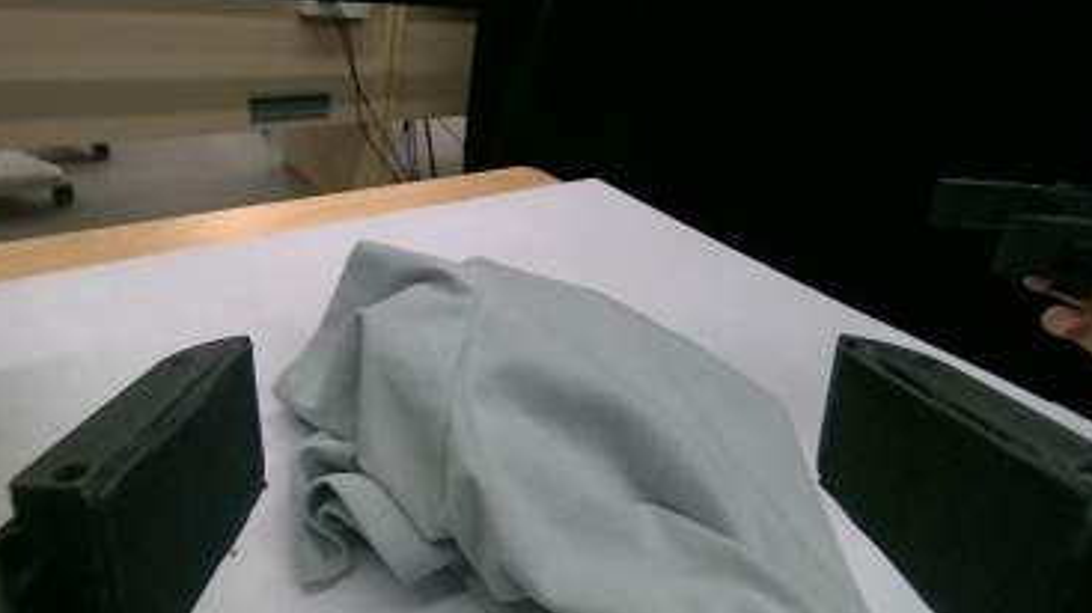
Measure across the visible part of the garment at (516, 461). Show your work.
True size ≈ 27.8 cm
Opposite edges: (288, 371), (861, 598)
Apparent size = √((861 − 288)² + (598 − 371)²) = 616 px
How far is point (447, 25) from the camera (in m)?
1.67
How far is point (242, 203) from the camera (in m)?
1.83
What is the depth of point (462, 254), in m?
0.54
